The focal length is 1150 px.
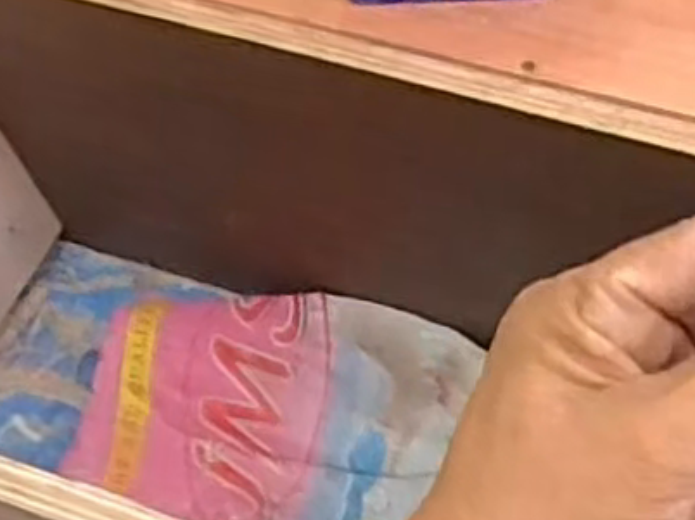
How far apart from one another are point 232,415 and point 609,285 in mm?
635

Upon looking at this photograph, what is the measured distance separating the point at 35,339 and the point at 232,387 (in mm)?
196

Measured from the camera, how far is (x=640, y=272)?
0.288m

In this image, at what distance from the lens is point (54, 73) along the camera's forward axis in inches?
31.77

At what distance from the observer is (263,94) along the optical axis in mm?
716

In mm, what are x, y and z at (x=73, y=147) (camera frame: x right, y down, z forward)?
(-201, -84, 894)

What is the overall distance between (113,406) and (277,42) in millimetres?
364

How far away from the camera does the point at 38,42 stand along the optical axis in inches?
30.68

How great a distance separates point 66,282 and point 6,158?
139 mm

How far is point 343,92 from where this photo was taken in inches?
26.91

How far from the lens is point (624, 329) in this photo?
11.34 inches

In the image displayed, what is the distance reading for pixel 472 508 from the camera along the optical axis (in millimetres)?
277

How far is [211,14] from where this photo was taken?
0.687 metres

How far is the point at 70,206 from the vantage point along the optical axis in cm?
98.9

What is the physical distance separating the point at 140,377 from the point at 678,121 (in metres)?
0.488

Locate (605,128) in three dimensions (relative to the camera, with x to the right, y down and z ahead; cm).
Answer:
(13.8, -7.0, 60.4)

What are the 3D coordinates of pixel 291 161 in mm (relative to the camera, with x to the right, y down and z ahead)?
(-35, -64, 760)
